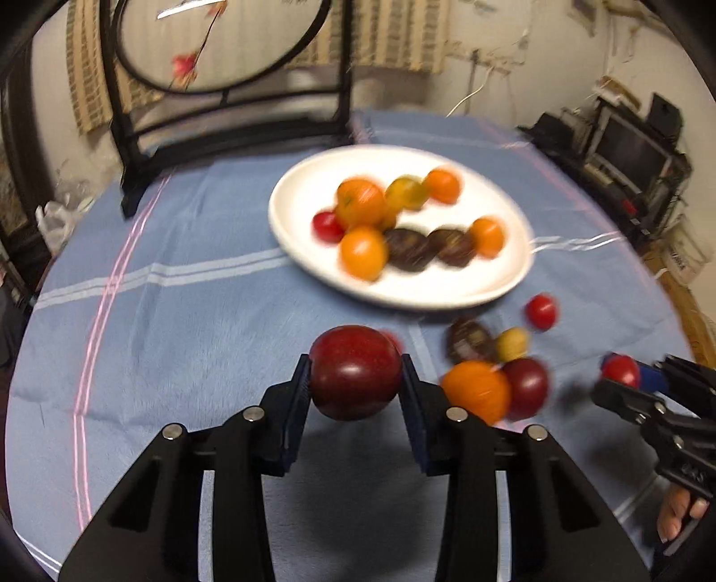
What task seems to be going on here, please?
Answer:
Grippers seem to be moving fruit between the table and a white plate.
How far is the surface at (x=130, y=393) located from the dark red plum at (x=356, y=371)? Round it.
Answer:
7 in.
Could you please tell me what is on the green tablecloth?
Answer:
The tablecloth is blue, not green; it has a plate and fruit on it.
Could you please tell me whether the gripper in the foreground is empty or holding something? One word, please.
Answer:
Holding
